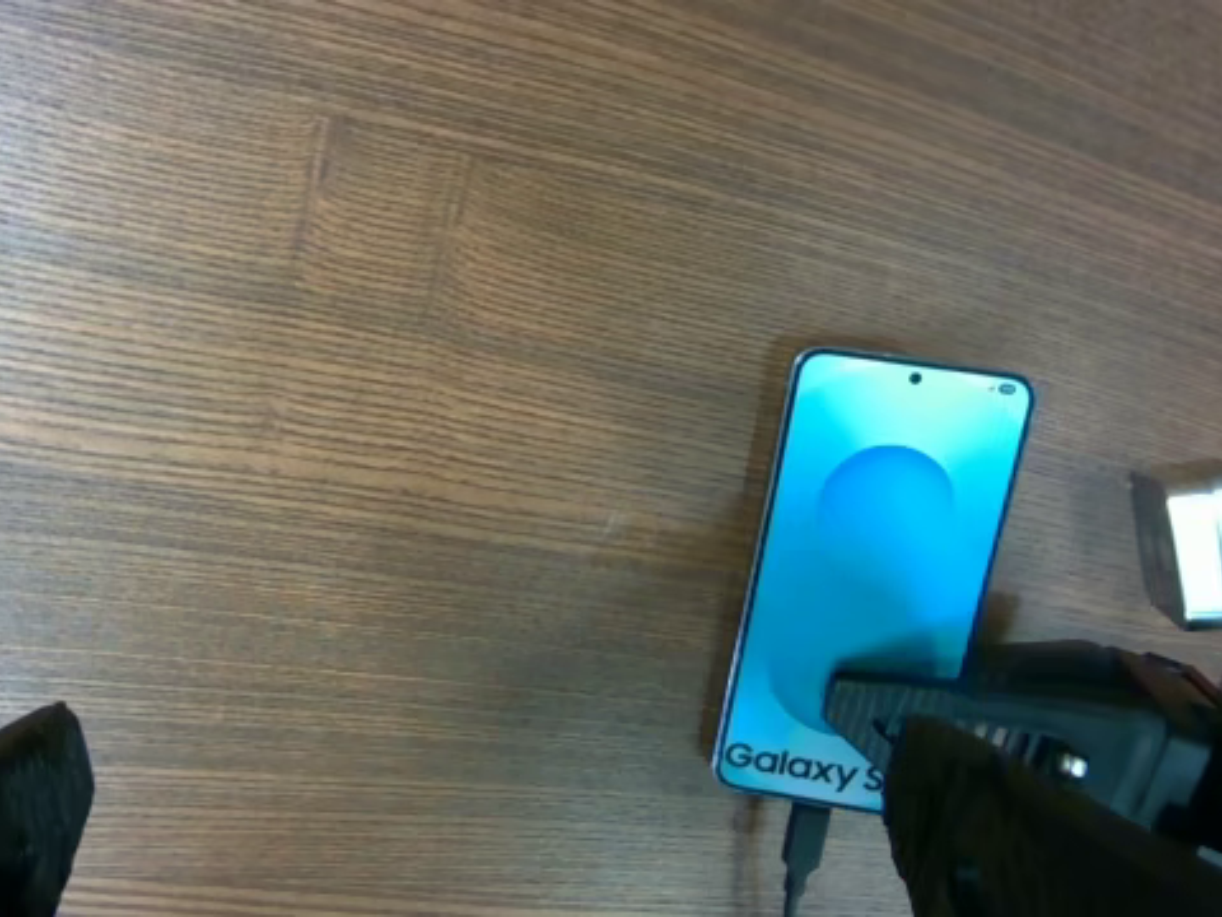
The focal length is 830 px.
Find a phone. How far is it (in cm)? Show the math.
Location: (902, 429)
Opposite edges: (826, 804), (917, 363)
Apparent span = sqrt((917 - 826)^2 + (804 - 363)^2) = 450 px
Real span ≈ 13.8 cm
Distance = focal length * real span / apparent span = 830 * 13.8 / 450 = 25.5 cm
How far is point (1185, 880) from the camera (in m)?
0.06
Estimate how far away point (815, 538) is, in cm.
24.2
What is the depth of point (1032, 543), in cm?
28.8
